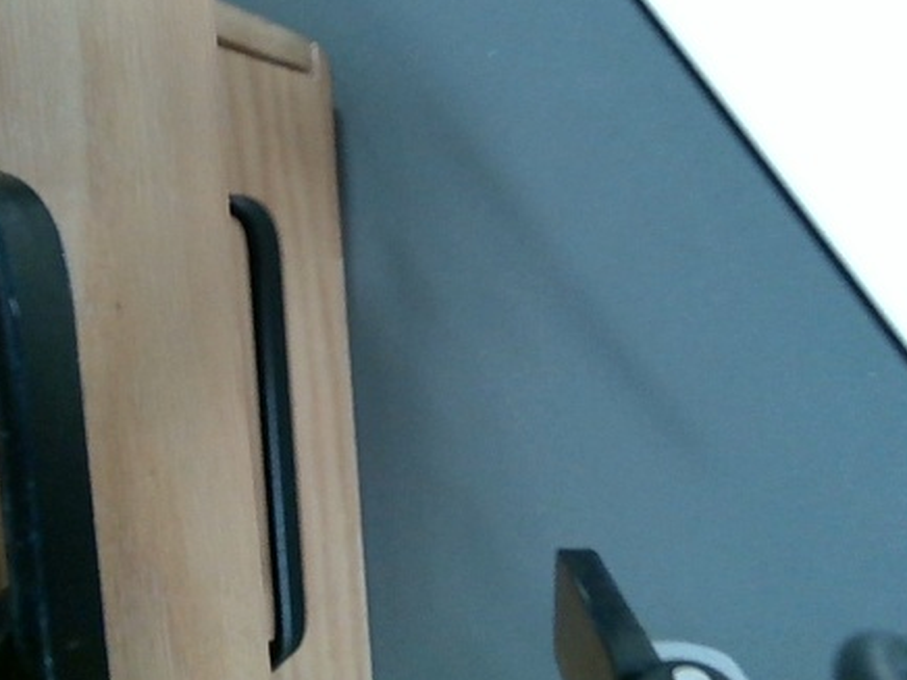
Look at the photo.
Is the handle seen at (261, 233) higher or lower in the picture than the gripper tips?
higher
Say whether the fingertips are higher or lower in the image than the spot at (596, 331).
lower
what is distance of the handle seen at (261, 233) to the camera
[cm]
27.2
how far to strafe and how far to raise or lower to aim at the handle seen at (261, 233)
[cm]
2.5 to the left / 5.6 up
